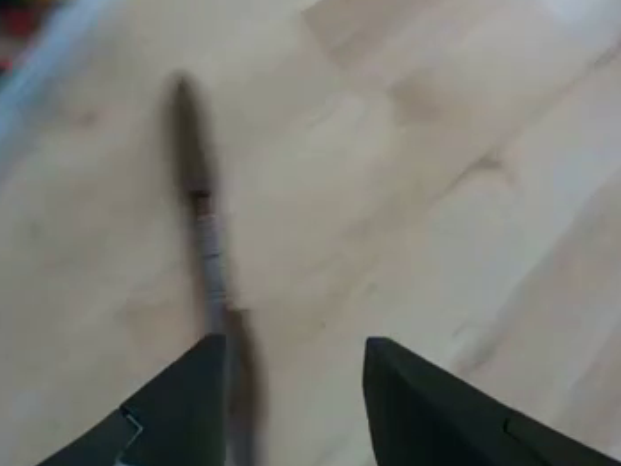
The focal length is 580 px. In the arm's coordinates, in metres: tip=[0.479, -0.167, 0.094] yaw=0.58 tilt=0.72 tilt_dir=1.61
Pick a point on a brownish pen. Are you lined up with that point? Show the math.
Brownish pen: at (242, 441)
Spot straight below the gripper: (179, 379)
Gap right in the picture ~ 0.020 m
Gap up in the picture ~ -0.019 m
Picture right, in the arm's axes = (cos(yaw), sin(yaw)) = (cos(0.58), sin(0.58)) = (0.836, 0.548)
Picture up, in the arm's axes = (-sin(yaw), cos(yaw)) = (-0.548, 0.836)
Move = gap right * picture right + gap up * picture up = 0.020 * (0.836, 0.548) + (-0.019) * (-0.548, 0.836) = (0.027, -0.005) m
Target = tip + move = (0.479, -0.167) + (0.027, -0.005) = (0.506, -0.172) m
Distance to move = sqrt(0.027**2 + (-0.005)**2) = 0.027 m
Lined up (within 0.02 m)? 0.027 >= 0.02, so no
